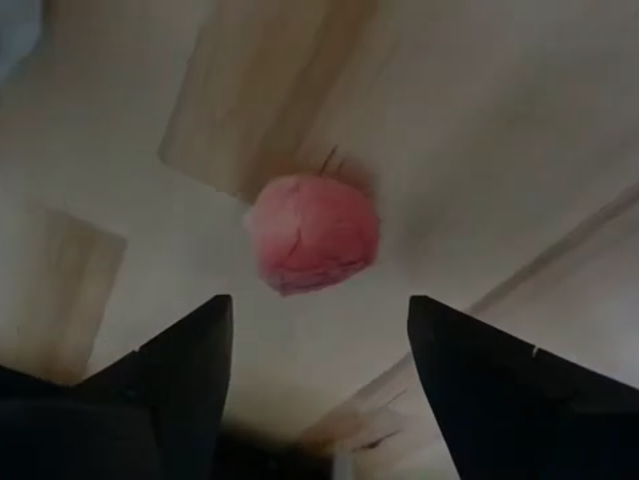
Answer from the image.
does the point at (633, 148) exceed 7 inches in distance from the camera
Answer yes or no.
No
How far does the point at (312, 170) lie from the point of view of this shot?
Its depth is about 3.9 inches.
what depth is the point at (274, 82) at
Roughly 3.4 inches from the viewpoint.
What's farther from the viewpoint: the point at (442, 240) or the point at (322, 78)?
That would be the point at (442, 240).
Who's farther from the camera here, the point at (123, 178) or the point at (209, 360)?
The point at (123, 178) is more distant.
